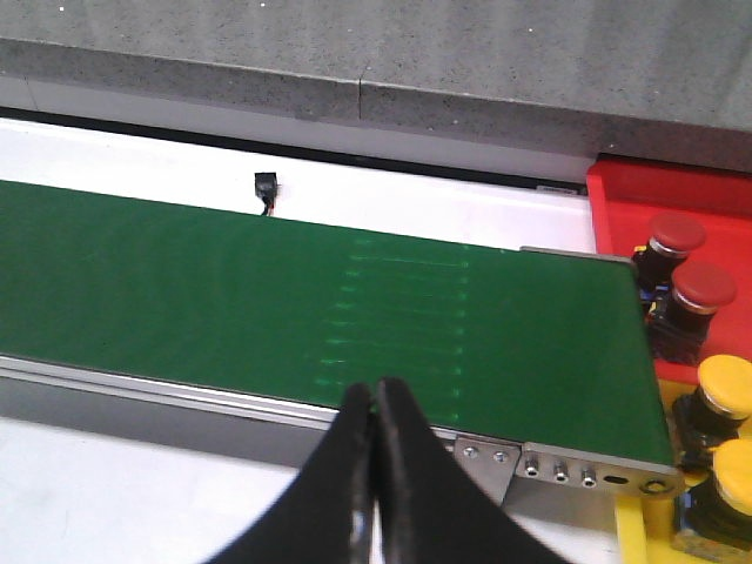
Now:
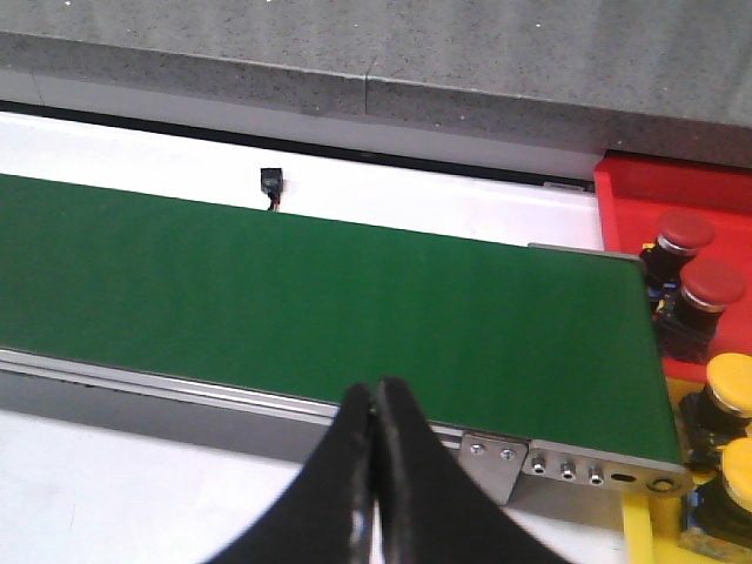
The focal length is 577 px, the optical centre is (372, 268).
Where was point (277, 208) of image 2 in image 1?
[271, 213]
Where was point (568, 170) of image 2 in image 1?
[560, 174]
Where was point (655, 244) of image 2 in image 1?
[646, 247]
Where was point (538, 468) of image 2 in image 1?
[532, 470]
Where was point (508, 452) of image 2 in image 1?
[501, 455]
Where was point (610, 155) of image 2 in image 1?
[602, 159]
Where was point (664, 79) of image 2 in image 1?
[655, 83]
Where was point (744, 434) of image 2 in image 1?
[736, 435]
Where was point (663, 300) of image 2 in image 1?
[655, 302]
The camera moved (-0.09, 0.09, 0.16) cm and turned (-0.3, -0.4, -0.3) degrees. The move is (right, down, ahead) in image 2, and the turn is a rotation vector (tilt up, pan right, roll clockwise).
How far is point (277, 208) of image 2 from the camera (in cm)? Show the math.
In image 1: (271, 213)
Lens distortion: small
Without the rotation = (271, 213) rotated by (0.3, 0.4, 0.3) degrees = (275, 210)
Disparity in x = 275 − 277 = -2 px, too small to triangulate
Depth ≈ 53.1 cm
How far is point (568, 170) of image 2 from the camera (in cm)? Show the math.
In image 1: (560, 174)
Lens distortion: small
Without the rotation = (560, 174) rotated by (0.3, 0.4, 0.3) degrees = (565, 172)
Disparity in x = 565 − 568 = -3 px, too small to triangulate
Depth ≈ 55.4 cm
